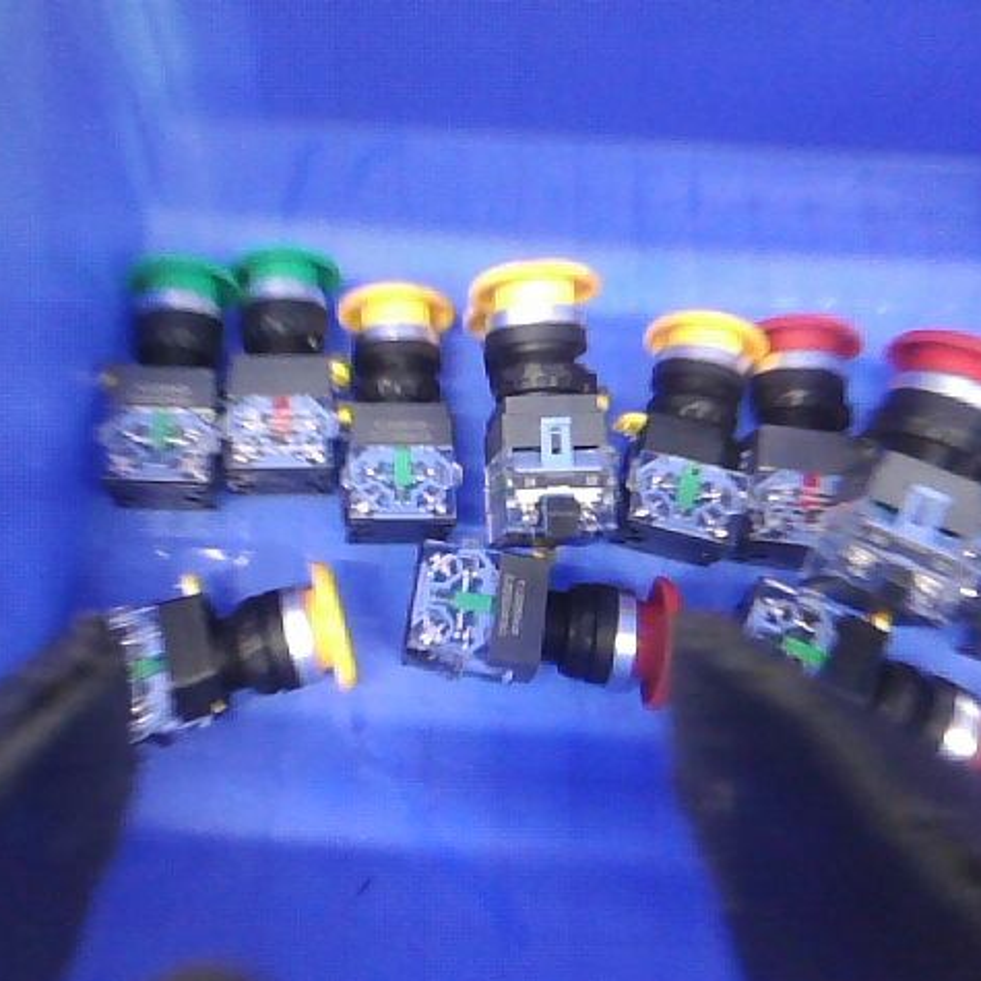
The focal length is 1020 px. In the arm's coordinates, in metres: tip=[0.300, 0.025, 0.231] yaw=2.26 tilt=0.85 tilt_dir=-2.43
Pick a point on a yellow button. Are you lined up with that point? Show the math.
Yellow button: at (246, 637)
Spot straight below the gripper: (385, 897)
Offset right in the picture ≈ -0.038 m
Offset up in the picture ≈ 0.060 m
Picture right, in the arm's axes = (cos(yaw), sin(yaw)) = (cos(2.26), sin(2.26)) = (-0.636, 0.772)
Picture up, in the arm's axes = (-sin(yaw), cos(yaw)) = (-0.772, -0.636)
Move = offset right × picture right + offset up × picture up = -0.038 × (-0.636, 0.772) + 0.060 × (-0.772, -0.636) = (-0.022, -0.067) m
New position = tip + move = (0.300, 0.025) + (-0.022, -0.067) = (0.278, -0.042) m
Distance to move = √((-0.022)² + (-0.067)²) = 0.071 m
Lined up (within 0.02 m)? 0.071 ≥ 0.02, so no
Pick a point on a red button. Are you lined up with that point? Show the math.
Red button: at (552, 616)
Spot straight below the gripper: (385, 897)
Offset right in the picture ≈ 0.045 m
Offset up in the picture ≈ 0.069 m
Picture right, in the arm's axes = (cos(yaw), sin(yaw)) = (cos(2.26), sin(2.26)) = (-0.636, 0.772)
Picture up, in the arm's axes = (-sin(yaw), cos(yaw)) = (-0.772, -0.636)
Move = offset right × picture right + offset up × picture up = 0.045 × (-0.636, 0.772) + 0.069 × (-0.772, -0.636) = (-0.082, -0.009) m
New position = tip + move = (0.300, 0.025) + (-0.082, -0.009) = (0.218, 0.016) m
Distance to move = √((-0.082)² + (-0.009)²) = 0.082 m
Lined up (within 0.02 m)? 0.082 ≥ 0.02, so no
